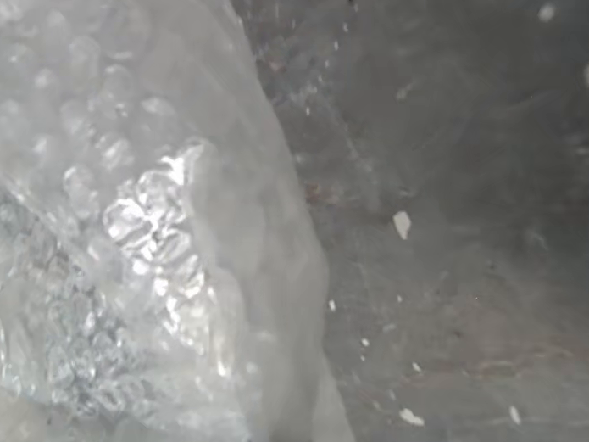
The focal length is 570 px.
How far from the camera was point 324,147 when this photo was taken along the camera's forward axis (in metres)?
0.138

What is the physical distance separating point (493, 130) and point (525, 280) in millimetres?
29

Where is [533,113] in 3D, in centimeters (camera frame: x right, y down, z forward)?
(4.5, -1.9, 10.6)

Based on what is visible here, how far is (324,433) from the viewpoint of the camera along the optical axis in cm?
16.9

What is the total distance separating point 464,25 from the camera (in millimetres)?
108

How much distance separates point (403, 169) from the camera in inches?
4.99

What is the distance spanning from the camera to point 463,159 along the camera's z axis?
11.7 centimetres

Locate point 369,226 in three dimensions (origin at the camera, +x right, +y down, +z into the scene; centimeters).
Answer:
(1.8, 0.1, 13.7)

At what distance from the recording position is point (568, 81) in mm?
100

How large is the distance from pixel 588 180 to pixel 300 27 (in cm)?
6.9

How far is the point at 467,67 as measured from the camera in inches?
4.34

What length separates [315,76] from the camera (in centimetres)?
13.3

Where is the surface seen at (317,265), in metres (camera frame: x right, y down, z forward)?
(0.006, 0.010, 0.151)

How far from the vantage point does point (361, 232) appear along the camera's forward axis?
5.48 inches
